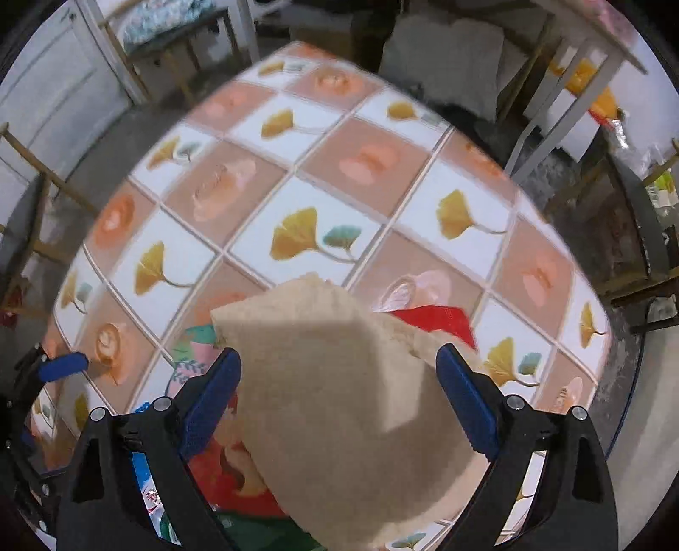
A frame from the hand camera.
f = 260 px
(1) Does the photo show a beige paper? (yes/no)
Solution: yes
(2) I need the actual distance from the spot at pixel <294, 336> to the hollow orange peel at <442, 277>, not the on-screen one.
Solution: I can't tell, because I don't see any hollow orange peel.
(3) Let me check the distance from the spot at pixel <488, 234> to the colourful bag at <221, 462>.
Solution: Approximately 31.2 centimeters.
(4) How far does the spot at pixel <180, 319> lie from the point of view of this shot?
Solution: Around 19.5 centimeters.
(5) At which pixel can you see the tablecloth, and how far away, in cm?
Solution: <318, 204>, 22.3 centimeters
